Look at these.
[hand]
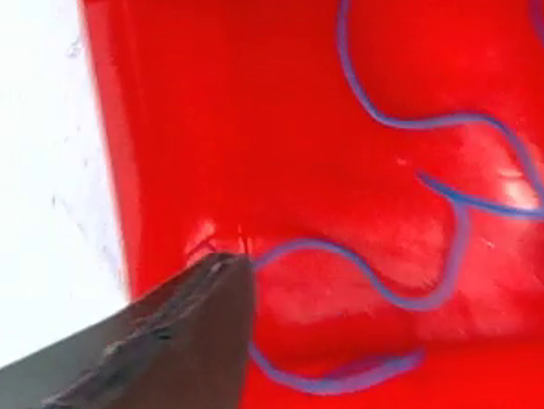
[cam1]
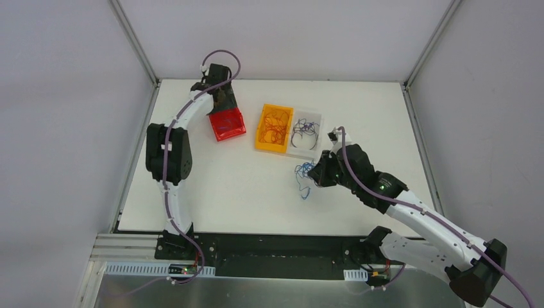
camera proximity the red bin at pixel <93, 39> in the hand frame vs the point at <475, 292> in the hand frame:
red bin at pixel <93, 39> in the hand frame
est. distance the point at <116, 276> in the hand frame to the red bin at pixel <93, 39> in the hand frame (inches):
5
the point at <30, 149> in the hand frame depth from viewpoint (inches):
10
